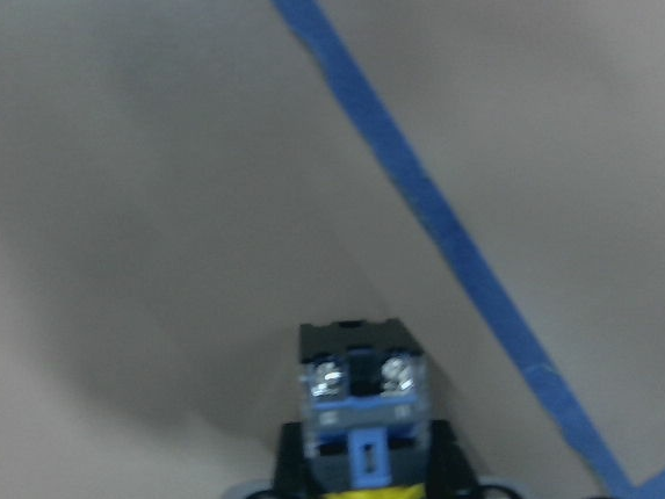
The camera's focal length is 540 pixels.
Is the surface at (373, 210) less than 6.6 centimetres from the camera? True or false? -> false
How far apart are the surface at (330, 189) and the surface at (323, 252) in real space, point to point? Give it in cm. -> 1.8
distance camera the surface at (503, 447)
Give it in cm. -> 16.5
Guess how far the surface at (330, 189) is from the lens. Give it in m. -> 0.154
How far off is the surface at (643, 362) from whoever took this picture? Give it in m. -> 0.163
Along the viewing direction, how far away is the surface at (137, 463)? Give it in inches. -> 6.3
